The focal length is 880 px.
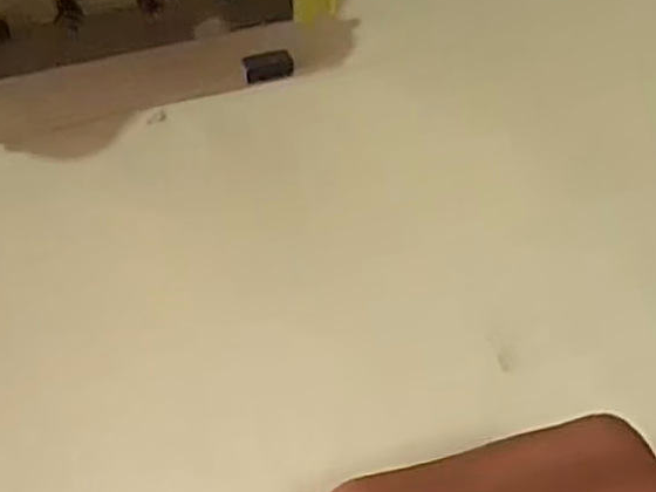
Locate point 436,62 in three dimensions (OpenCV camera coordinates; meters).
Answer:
(0.053, -0.089, 0.428)

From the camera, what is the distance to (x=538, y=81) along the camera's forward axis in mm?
428

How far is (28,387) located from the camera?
30.4 centimetres

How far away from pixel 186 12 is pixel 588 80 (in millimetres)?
199

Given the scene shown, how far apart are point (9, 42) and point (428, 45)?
20.2 centimetres

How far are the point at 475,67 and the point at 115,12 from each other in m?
0.177

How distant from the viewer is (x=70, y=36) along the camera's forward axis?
0.336 meters

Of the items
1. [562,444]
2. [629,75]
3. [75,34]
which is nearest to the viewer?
[562,444]

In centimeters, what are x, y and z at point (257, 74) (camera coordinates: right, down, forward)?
(-3.3, -8.0, 41.2)

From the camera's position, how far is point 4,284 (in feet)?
1.087

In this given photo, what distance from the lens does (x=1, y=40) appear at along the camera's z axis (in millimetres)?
317

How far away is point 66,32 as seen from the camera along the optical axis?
0.333 metres

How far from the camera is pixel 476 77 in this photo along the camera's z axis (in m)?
0.425

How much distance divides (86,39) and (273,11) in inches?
3.31

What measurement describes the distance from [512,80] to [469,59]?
23 millimetres

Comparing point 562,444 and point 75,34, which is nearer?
point 562,444

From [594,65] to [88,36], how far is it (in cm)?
24.2

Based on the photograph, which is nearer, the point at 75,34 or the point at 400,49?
the point at 75,34

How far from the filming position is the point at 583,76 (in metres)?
0.430

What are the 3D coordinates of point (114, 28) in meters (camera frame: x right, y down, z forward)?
(-0.083, -0.084, 0.345)

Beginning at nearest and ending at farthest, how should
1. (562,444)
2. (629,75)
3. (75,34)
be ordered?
1. (562,444)
2. (75,34)
3. (629,75)

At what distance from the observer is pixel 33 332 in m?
0.321
